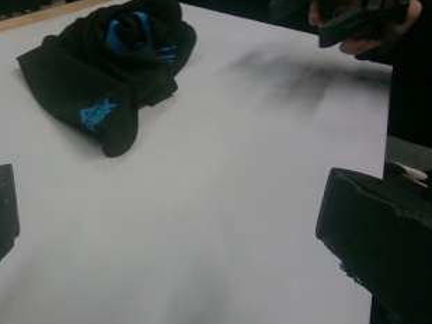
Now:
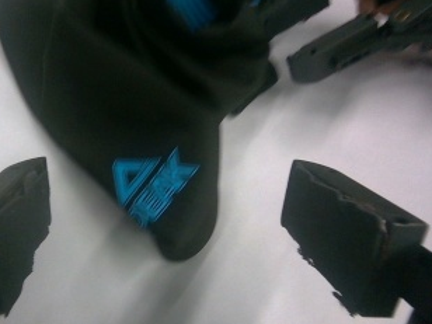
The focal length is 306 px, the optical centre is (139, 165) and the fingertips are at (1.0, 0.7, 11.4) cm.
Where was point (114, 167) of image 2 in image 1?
[80, 111]
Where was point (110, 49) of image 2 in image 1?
[78, 63]
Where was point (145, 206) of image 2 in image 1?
[93, 120]
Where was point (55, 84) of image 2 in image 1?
[53, 86]
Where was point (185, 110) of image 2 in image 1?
[111, 82]
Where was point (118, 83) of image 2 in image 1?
[82, 77]
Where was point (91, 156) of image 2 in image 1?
[70, 111]
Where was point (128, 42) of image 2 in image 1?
[87, 62]
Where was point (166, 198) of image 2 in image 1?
[102, 115]
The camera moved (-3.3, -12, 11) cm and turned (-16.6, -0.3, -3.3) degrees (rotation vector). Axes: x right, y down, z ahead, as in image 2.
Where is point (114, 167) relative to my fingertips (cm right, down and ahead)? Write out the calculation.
Match in image 1: (80, 111)
Lens distortion: small
With the camera's turn undone = (80, 111) rotated by (16.6, 0.3, 3.3) degrees = (82, 8)
Shift in y = 8 - 167 = -159 px
Pixels from centre = 8 - 165 = -157 px
Depth = (focal length * move down - pixels from centre * move ahead) / shift = (306 * (-12) - (-157) * 11) / (-159) = (-3672 - (-1727)) / (-159) = -1945 / (-159) = 12.2 cm
Right of the camera = (x - centre x) * depth / focal length = (114 - 139) * 12.2 / 306 = -1.0 cm
Down from the camera = (y - centre y) * depth / focal length = (167 - 165) * 12.2 / 306 = 0.1 cm
Offset = (right, down, depth) - fingertips = (-1.0, 0.1, 12.2) - (1.0, 0.7, 11.4) = (-2.0, -0.6, 0.8) cm
If I closed now, would that point be between the fingertips? maybe
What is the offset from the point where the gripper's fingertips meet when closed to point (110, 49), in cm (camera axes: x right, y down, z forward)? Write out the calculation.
Match in image 1: (78, 63)
Lens distortion: small
With the camera's turn undone = (78, 63) rotated by (16.6, 0.3, 3.3) degrees = (80, -53)
Shift in y = -53 - 49 = -102 px
Pixels from centre = -53 - 165 = -218 px
Depth = (focal length * move down - pixels from centre * move ahead) / shift = (306 * (-12) - (-218) * 11) / (-102) = (-3672 - (-2398)) / (-102) = -1274 / (-102) = 12.5 cm
Right of the camera = (x - centre x) * depth / focal length = (110 - 139) * 12.5 / 306 = -1.2 cm
Down from the camera = (y - centre y) * depth / focal length = (49 - 165) * 12.5 / 306 = -4.7 cm
Offset = (right, down, depth) - fingertips = (-1.2, -4.7, 12.5) - (1.0, 0.7, 11.4) = (-2.2, -5.4, 1.1) cm
If I closed now, would that point be between the fingertips? no
